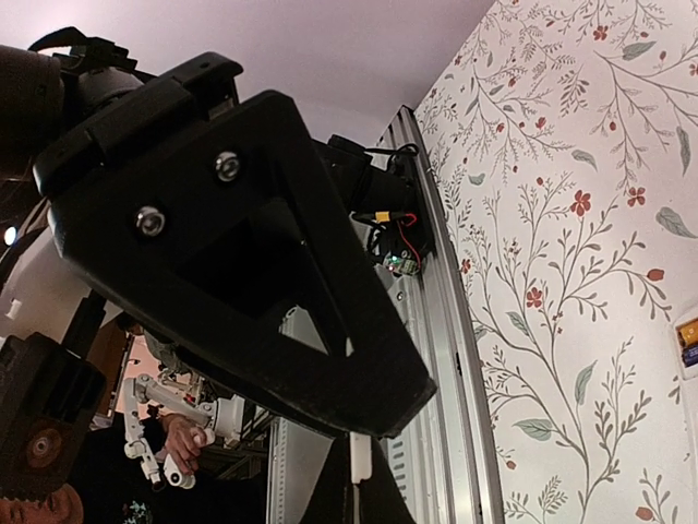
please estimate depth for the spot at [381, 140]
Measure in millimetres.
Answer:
642 mm
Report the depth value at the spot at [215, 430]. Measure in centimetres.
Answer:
88.4 cm
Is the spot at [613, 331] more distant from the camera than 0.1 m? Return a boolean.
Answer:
true
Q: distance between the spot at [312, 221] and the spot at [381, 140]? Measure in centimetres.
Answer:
60.7 cm
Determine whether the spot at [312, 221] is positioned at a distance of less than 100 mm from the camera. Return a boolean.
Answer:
true
